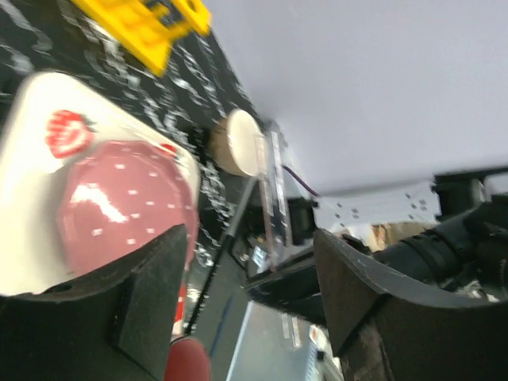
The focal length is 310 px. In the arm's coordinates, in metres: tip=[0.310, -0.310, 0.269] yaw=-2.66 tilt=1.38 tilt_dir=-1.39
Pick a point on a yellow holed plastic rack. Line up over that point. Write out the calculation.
Yellow holed plastic rack: pixel (132, 23)
Going straight down, the gripper lands at: (15, 262)
Gap right in the picture ≈ 0.052 m
Gap up in the picture ≈ 0.324 m
Picture right, in the arm's axes = (cos(yaw), sin(yaw)) = (cos(-2.66), sin(-2.66)) = (-0.886, -0.463)
Picture up, in the arm's axes = (-sin(yaw), cos(yaw)) = (0.463, -0.886)
Move = gap right × picture right + gap up × picture up = 0.052 × (-0.886, -0.463) + 0.324 × (0.463, -0.886) = (0.104, -0.311) m
Goal = tip + move = (0.310, -0.310) + (0.104, -0.311) = (0.414, -0.621) m
Distance to move = √(0.104² + (-0.311)²) = 0.328 m
Lined up to begin with (within 0.02 m)? 0.328 ≥ 0.02, so no
